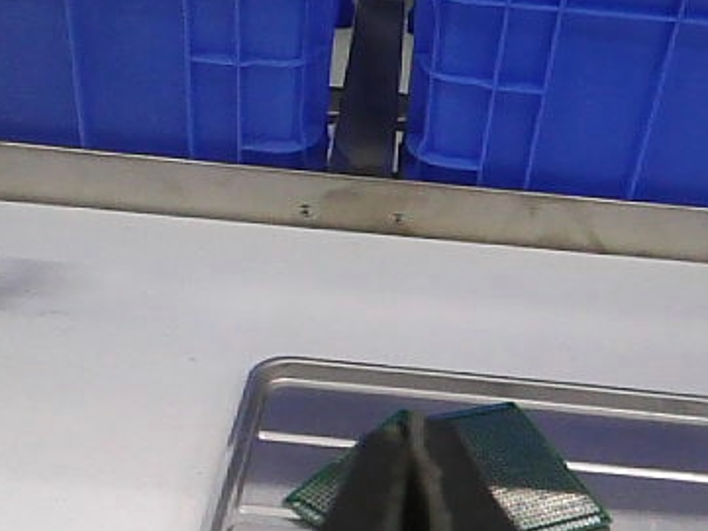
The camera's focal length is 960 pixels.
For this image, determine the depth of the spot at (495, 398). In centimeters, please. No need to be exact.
About 45 centimeters from the camera.
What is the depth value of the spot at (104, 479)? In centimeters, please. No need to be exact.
I'd estimate 39 centimeters.
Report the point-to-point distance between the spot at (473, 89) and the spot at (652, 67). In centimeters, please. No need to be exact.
My estimate is 10 centimeters.
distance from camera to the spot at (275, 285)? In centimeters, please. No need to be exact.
53 centimeters, roughly.
